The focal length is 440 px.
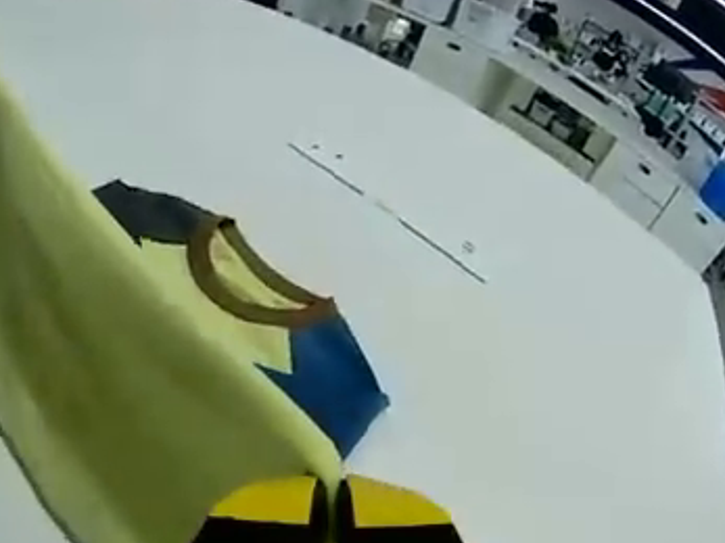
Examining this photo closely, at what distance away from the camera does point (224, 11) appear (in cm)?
99.4

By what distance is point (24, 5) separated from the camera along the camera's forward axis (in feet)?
2.355

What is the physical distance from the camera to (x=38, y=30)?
24.01 inches

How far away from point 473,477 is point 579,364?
0.689 ft

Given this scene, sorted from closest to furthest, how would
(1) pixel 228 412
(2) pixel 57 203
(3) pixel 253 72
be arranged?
(1) pixel 228 412 < (2) pixel 57 203 < (3) pixel 253 72

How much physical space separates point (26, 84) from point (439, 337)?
24.96 inches

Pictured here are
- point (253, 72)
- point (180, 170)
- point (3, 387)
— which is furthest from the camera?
point (253, 72)

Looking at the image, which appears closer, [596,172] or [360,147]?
[360,147]

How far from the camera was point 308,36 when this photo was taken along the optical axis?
1.005m

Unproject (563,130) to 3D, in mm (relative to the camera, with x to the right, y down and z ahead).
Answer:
(2187, -1503, 4247)

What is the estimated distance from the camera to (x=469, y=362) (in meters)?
0.368

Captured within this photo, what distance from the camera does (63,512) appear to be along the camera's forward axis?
16.1 cm

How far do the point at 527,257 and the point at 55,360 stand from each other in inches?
20.41

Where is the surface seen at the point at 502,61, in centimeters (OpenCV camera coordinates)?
(74.8, -108.5, 203.6)

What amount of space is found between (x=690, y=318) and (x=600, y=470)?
19.39 inches

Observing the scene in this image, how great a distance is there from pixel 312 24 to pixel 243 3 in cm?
163.5

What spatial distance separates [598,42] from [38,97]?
606.2 centimetres

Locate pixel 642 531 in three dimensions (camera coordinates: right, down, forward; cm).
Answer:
(25.9, 23.2, 28.8)

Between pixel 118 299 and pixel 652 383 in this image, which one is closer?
pixel 118 299

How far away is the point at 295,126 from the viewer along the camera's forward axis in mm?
580

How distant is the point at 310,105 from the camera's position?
0.650 m

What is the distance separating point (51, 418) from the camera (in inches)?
6.55

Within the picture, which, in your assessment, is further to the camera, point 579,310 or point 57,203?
point 579,310
